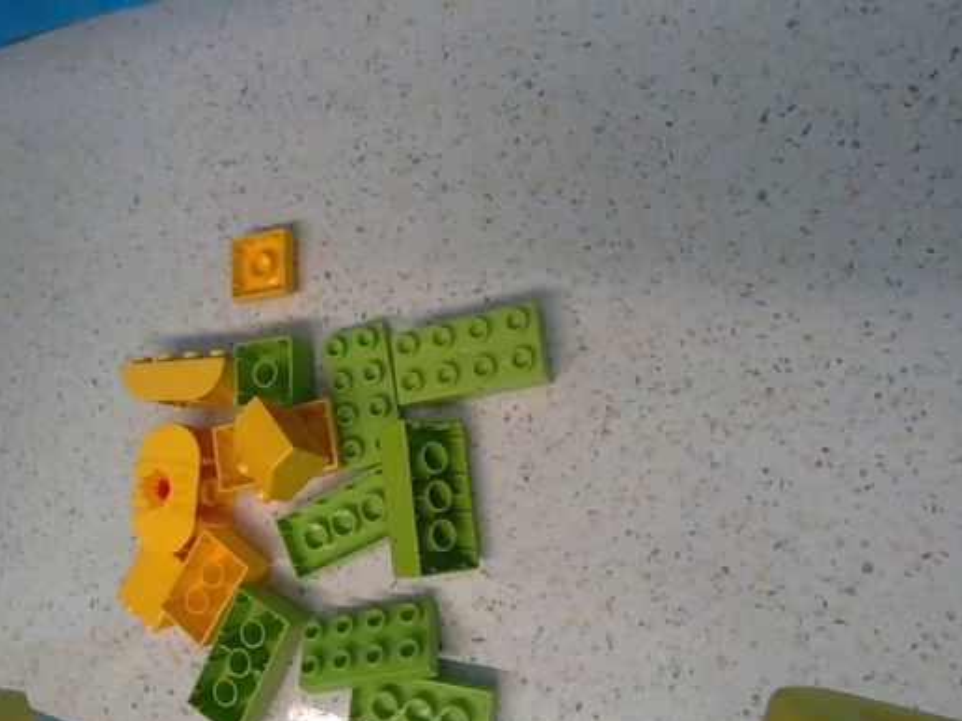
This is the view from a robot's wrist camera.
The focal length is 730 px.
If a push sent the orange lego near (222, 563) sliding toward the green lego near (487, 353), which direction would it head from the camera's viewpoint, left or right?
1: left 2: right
2: right
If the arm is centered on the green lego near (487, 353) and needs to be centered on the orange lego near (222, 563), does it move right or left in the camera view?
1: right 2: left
2: left
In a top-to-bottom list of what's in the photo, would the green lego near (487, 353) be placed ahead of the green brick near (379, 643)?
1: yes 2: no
1: yes
